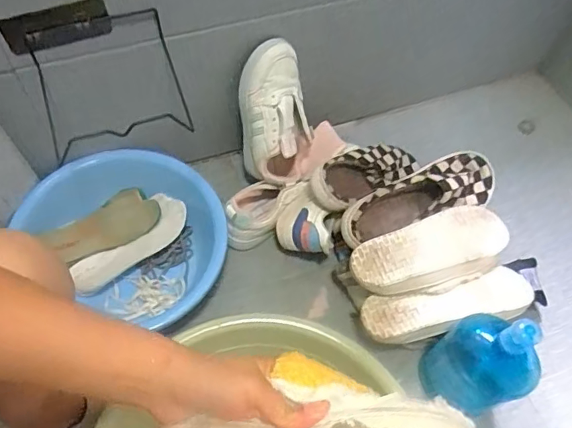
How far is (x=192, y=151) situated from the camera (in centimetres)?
93.5

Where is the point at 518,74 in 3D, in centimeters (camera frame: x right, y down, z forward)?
(46.1, -27.6, 103.5)

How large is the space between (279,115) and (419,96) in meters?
0.370

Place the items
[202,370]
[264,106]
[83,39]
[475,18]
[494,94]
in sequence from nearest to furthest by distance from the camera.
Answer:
[202,370], [83,39], [264,106], [475,18], [494,94]

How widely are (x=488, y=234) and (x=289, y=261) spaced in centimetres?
31.8

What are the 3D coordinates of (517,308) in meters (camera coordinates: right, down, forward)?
(0.326, 0.135, 0.720)

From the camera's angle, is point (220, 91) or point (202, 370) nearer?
point (202, 370)

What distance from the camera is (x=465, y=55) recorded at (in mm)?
978

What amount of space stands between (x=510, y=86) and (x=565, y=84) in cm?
10.1

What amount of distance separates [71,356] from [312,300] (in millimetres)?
567

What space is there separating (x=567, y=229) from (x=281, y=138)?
554 millimetres

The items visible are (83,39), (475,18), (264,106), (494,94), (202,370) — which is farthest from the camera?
(494,94)

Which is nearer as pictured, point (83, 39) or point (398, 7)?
point (83, 39)

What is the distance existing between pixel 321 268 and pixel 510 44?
0.562 meters

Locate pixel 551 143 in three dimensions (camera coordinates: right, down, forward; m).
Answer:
(0.522, -0.138, 1.022)

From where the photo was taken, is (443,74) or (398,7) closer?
(398,7)

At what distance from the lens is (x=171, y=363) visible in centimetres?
32.7

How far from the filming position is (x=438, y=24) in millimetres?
904

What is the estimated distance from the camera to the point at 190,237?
2.831 ft

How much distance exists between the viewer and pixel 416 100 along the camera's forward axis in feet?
3.377

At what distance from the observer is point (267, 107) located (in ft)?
2.602

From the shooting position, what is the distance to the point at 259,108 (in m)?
0.798

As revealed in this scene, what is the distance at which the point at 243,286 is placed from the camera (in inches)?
32.72
